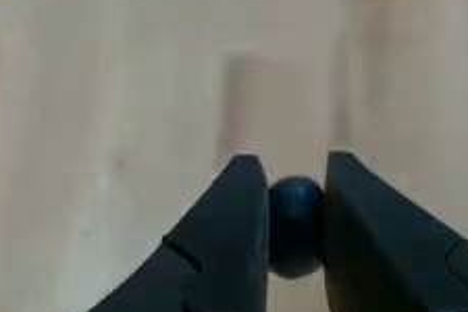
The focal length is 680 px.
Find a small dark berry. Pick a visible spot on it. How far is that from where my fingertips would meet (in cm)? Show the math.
Where the fingertips would meet: pixel (308, 191), depth ≈ 10.9 cm
Small dark berry: pixel (294, 202), depth ≈ 10.6 cm
Ahead = object depth - fingertip depth = 10.6 - 10.9 = -0.3 cm
Right of the fingertips ≈ -0.2 cm
Down from the fingertips ≈ 0.1 cm
Straight-line distance = sqrt(ahead^2 + right^2 + down^2) = sqrt((-0.3)^2 + (-0.2)^2 + 0.1^2) = 0.4 cm
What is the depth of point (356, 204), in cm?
8.5
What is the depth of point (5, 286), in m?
0.233
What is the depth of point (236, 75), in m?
0.263
